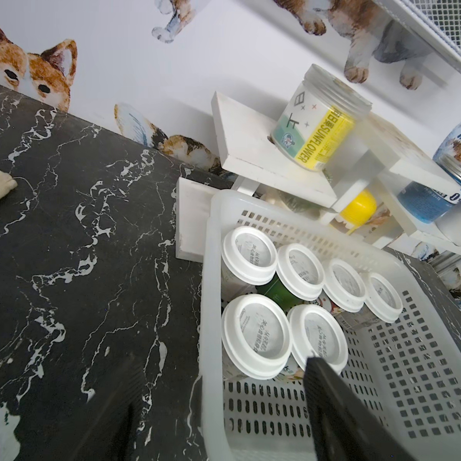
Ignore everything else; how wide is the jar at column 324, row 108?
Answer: roughly 7.6 centimetres
